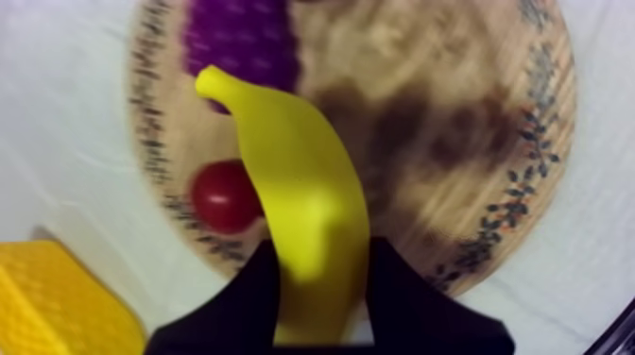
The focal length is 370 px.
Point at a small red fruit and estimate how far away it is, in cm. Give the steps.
Location: (226, 202)
Edges: (210, 165), (237, 232)
Size in the image = sqrt((237 - 210)^2 + (232 - 165)^2) = 72 px
Physical size ≈ 4.9 cm
Depth = focal length * physical size / size in the image = 370 * 4.9 / 72 = 25.2 cm
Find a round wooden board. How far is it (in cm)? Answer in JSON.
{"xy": [437, 79], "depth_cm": 22.2}
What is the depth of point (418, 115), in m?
0.230
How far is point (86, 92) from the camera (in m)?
0.302
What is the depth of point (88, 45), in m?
0.291
